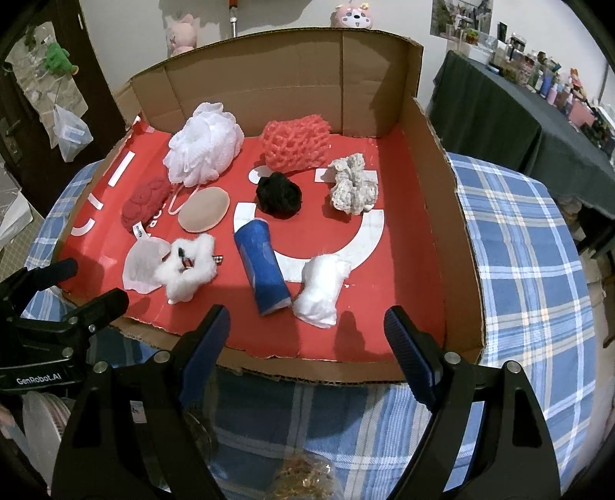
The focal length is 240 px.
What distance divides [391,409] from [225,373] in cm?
11.7

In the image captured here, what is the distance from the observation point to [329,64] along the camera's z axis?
194 mm

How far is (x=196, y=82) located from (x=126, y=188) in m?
0.157

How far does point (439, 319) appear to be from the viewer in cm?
12.6

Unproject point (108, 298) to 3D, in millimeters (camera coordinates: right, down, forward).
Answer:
(-122, 33, 106)

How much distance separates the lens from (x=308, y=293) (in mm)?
155

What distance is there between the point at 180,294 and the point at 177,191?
143 millimetres

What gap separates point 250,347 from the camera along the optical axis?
0.497 feet

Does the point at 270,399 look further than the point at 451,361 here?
Yes

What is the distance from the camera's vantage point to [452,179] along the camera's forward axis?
124 mm

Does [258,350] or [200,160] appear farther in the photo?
[200,160]

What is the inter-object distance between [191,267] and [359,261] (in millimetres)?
133

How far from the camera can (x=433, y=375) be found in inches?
2.42

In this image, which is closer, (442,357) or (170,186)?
(442,357)

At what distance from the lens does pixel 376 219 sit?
20.4cm

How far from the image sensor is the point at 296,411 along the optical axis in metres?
0.129

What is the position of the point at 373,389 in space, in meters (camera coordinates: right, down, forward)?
(0.045, 0.095, 0.131)

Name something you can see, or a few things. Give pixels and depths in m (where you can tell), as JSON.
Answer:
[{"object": "cardboard tray", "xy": [454, 269], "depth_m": 0.118}, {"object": "white cotton wad", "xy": [321, 290], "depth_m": 0.154}, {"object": "black scrunchie", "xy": [279, 194], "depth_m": 0.188}, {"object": "cream scrunchie", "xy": [352, 189], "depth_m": 0.183}, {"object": "coral mesh sponge", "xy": [296, 142]}, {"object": "blue roll", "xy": [263, 277], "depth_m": 0.167}]
